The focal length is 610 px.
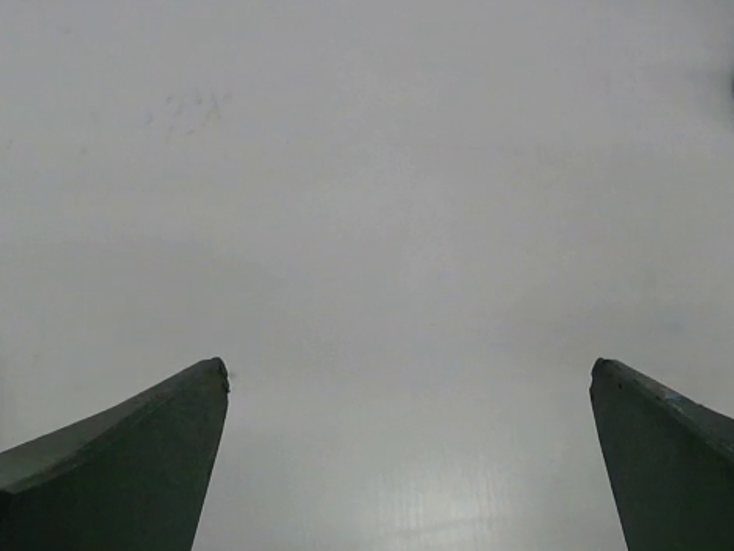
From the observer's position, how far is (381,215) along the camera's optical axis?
43.6 cm

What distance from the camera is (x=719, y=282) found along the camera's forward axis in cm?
45.1

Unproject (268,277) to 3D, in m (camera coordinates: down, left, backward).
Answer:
(0.002, 0.064, -0.409)

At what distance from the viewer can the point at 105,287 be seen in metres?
0.39

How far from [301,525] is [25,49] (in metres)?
0.37

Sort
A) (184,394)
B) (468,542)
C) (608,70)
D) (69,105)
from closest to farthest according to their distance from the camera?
(184,394)
(468,542)
(69,105)
(608,70)

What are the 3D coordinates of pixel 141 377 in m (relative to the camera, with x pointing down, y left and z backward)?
(0.062, 0.135, -0.376)

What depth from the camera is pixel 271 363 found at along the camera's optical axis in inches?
15.30

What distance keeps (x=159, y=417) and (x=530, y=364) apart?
333 millimetres

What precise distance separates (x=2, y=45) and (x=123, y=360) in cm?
24.4

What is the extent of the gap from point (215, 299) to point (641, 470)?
12.76 inches

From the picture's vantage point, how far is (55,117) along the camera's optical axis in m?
0.43

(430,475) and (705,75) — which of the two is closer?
(430,475)

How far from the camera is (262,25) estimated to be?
482 mm

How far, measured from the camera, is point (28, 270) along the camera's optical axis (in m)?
0.39

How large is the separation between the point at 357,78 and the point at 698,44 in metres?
0.32

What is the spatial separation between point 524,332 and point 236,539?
0.742 feet

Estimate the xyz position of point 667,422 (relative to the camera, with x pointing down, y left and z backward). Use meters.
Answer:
(0.025, -0.052, -0.100)

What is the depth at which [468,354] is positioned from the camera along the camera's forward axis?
40.6 centimetres

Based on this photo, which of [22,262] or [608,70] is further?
[608,70]

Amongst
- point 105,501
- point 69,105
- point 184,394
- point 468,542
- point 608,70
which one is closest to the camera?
point 105,501

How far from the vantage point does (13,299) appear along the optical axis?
0.38 metres

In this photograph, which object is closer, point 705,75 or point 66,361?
point 66,361
